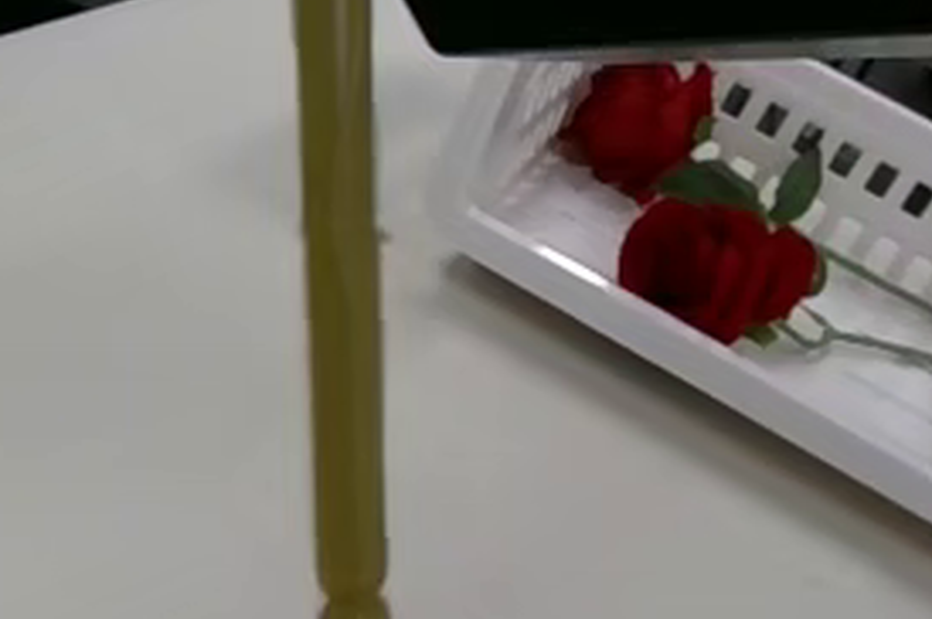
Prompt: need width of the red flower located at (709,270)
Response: The red flower located at (709,270) measures 6.1 centimetres across.

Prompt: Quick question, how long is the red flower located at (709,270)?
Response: In real life, the red flower located at (709,270) is about 8.8 centimetres long.

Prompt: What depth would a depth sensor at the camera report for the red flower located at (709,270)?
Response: From where the picture was taken, the red flower located at (709,270) is about 63.7 centimetres away.

